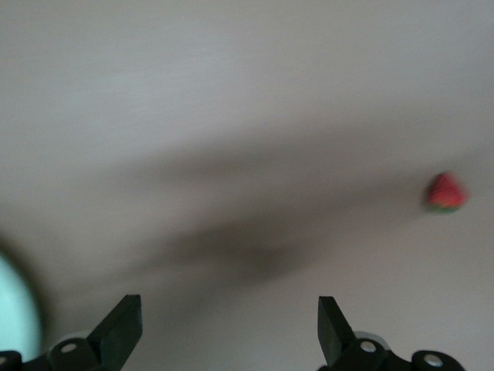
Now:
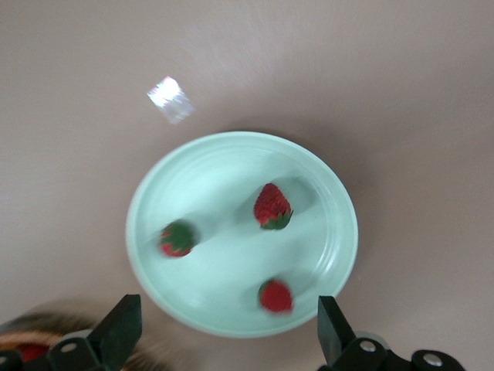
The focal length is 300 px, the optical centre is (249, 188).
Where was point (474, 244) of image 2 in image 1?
[196, 347]
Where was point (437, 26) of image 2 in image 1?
[152, 144]
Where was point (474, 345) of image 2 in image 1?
out of view
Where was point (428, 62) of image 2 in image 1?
[144, 173]
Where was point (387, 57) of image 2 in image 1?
[104, 161]
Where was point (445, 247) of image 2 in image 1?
[169, 348]
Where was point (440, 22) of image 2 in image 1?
[154, 141]
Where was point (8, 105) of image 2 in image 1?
out of view
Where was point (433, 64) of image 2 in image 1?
[149, 176]
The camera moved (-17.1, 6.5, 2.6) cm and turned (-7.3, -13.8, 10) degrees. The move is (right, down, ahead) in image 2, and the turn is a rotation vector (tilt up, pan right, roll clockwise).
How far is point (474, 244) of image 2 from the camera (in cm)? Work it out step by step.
Match in image 1: (196, 347)
Lens distortion: small
Corrected for the turn = (196, 347) rotated by (7.3, 13.8, -10) degrees = (293, 301)
Disparity in x = 293 - 474 = -181 px
Pixels from centre = 293 - 249 = 44 px
Depth = (focal length * move right - pixels from centre * move ahead) / disparity = (300 * (-17.1) - 44 * 2.6) / (-181) = (-5130 - 114.4) / (-181) = -5244.4 / (-181) = 29.0 cm
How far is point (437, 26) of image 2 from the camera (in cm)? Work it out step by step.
Match in image 1: (152, 144)
Lens distortion: small
Corrected for the turn = (152, 144) rotated by (7.3, 13.8, -10) degrees = (217, 118)
Disparity in x = 217 - 437 = -220 px
Pixels from centre = 217 - 249 = -32 px
Depth = (focal length * move right - pixels from centre * move ahead) / disparity = (300 * (-17.1) - (-32) * 2.6) / (-220) = (-5130 - (-83.2)) / (-220) = -5046.8 / (-220) = 22.9 cm
